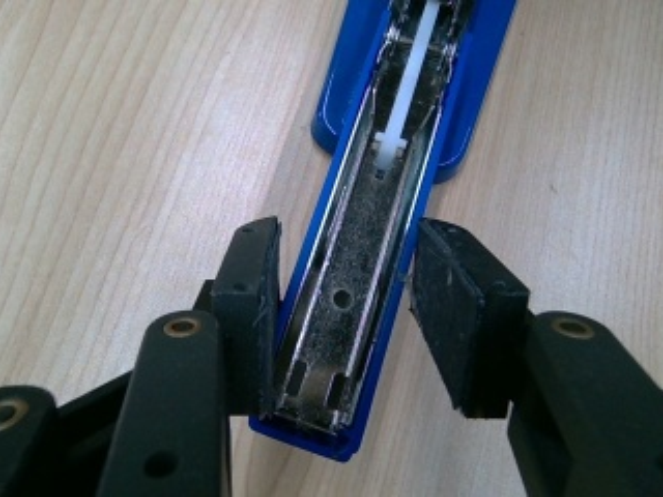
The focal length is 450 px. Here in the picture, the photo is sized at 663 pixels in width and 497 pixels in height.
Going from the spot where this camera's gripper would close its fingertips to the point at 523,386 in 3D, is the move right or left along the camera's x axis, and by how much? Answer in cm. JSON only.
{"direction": "right", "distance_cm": 2.8}

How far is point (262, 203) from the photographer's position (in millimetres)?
142

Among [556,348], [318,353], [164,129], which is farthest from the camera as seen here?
[164,129]

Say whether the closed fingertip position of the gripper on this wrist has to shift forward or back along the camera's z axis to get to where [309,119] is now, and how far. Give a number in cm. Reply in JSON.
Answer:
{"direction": "forward", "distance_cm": 3.9}

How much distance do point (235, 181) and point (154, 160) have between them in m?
0.028

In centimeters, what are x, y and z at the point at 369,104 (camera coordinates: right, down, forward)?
(0.9, -3.4, 10.6)

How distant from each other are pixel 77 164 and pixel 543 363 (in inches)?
5.63

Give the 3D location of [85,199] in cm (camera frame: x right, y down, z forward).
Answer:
(-7.9, -1.6, 13.9)

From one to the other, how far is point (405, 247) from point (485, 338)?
3.2 centimetres

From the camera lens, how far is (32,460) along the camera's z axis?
0.050m

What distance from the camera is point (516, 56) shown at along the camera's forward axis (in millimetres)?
162

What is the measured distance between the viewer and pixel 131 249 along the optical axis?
0.136 m

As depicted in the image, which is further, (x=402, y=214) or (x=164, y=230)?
(x=164, y=230)

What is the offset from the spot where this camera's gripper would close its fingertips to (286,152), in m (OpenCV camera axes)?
(-0.017, -0.034, 0.035)

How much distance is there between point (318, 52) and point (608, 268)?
0.387ft

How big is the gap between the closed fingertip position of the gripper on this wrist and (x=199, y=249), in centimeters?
5.0

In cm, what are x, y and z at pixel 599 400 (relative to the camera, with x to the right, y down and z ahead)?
(3.4, 1.9, 5.8)

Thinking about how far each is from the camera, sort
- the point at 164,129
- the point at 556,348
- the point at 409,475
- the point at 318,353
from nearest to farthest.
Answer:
the point at 556,348 → the point at 318,353 → the point at 409,475 → the point at 164,129

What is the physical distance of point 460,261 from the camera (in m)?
0.083

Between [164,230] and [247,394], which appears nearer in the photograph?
[247,394]

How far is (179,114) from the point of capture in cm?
14.8

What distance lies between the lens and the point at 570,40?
165 mm

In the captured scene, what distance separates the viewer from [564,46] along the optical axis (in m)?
0.164

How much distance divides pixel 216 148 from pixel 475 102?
0.084 meters

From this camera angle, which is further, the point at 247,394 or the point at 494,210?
the point at 494,210

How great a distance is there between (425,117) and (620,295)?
8.8 centimetres

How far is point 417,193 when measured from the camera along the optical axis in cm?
10.3
